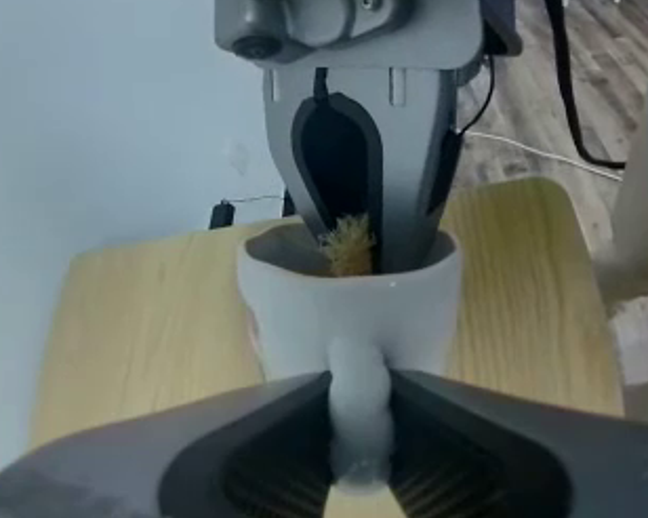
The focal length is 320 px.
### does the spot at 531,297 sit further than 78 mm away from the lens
Yes.

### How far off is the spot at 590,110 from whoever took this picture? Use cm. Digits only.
76.6

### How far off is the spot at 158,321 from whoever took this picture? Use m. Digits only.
0.304

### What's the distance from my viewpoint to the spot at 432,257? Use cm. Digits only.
13.5

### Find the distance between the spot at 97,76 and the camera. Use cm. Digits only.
46.8

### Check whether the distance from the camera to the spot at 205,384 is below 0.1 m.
No.

